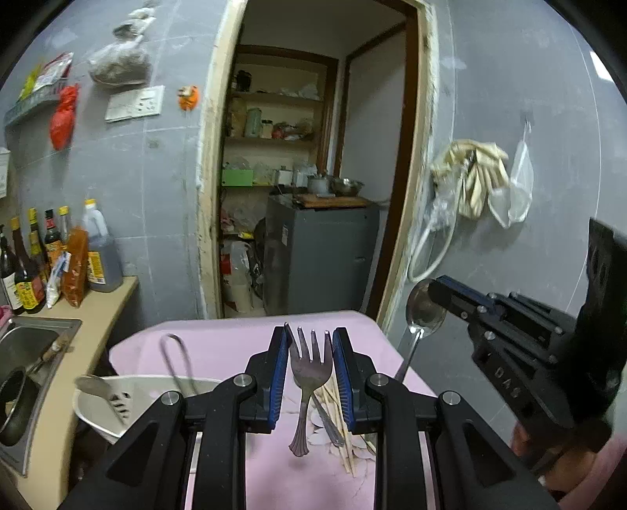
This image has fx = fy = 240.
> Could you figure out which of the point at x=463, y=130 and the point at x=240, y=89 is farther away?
the point at x=240, y=89
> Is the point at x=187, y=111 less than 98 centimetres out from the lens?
yes
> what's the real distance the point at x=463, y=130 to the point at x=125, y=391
~111.5 centimetres
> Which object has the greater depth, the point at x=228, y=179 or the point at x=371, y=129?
the point at x=228, y=179
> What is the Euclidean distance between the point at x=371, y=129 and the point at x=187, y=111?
~115.4 centimetres
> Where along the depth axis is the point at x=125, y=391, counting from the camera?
~17.6 centimetres
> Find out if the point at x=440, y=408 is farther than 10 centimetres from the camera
no
